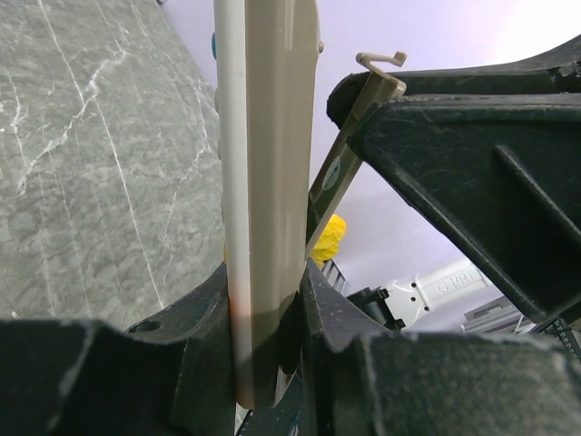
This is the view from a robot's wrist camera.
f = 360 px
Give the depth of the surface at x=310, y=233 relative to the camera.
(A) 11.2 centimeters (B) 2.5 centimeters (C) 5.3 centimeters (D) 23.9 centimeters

A

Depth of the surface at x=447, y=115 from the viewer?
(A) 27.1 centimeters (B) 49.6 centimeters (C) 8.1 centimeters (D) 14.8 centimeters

C

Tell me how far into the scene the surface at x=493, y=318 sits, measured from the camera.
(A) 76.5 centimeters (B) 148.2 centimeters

A

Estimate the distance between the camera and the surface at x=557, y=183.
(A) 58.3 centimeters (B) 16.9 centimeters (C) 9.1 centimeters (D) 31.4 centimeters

C

